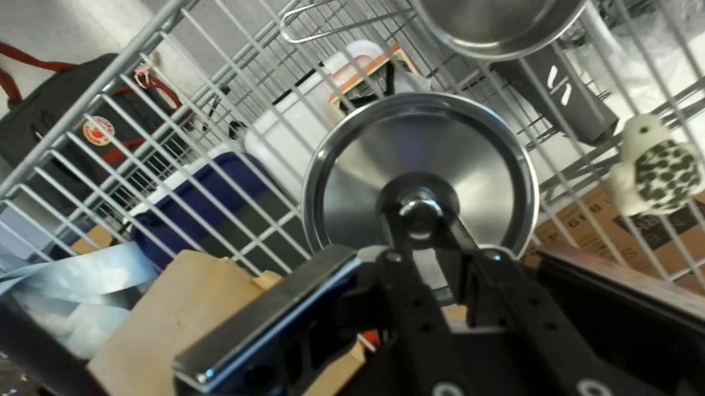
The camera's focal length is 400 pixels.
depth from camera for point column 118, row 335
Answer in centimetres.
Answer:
24.5
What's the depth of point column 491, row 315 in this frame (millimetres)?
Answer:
112
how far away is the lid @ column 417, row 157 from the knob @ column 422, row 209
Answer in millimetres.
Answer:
28
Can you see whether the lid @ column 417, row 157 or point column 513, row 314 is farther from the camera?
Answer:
lid @ column 417, row 157
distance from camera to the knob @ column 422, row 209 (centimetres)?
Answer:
17.1
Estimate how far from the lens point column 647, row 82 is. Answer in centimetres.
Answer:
64.4
